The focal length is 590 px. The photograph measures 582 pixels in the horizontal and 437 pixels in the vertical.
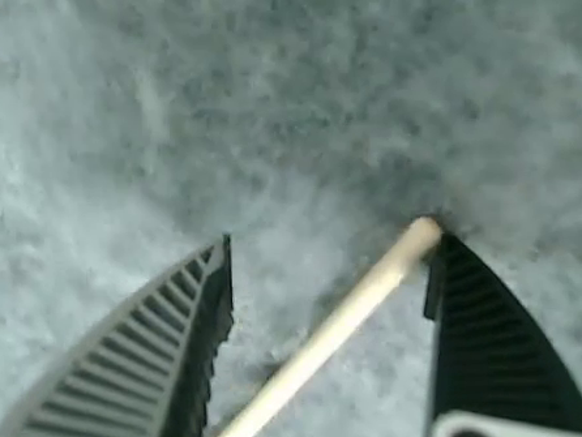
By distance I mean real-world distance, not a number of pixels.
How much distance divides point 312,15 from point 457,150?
0.136ft

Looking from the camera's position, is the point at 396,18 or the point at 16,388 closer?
the point at 396,18

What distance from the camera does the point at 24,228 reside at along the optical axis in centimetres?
14.6

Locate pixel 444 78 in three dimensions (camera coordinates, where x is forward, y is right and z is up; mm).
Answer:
(118, 31, 28)

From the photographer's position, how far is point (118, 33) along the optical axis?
0.12 meters

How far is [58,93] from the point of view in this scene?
130 mm

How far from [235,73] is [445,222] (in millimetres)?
56

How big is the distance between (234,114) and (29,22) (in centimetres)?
4.7

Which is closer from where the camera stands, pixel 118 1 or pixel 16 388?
pixel 118 1

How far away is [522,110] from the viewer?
0.12 meters

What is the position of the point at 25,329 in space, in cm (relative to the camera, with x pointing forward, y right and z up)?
(15.8, -7.0, -2.9)

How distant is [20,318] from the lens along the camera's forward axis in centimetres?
15.7

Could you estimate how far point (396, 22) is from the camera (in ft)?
0.38

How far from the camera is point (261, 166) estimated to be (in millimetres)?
132

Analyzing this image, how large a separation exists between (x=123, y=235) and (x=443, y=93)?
8.1 centimetres

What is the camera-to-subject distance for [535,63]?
0.12 metres

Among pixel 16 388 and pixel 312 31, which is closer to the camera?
pixel 312 31

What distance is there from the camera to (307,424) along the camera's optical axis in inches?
6.26

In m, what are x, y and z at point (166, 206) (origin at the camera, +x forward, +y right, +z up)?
(0.140, -0.029, 0.003)

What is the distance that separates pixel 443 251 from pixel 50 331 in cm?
10.3

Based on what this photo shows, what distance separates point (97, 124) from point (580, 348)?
12.4 centimetres
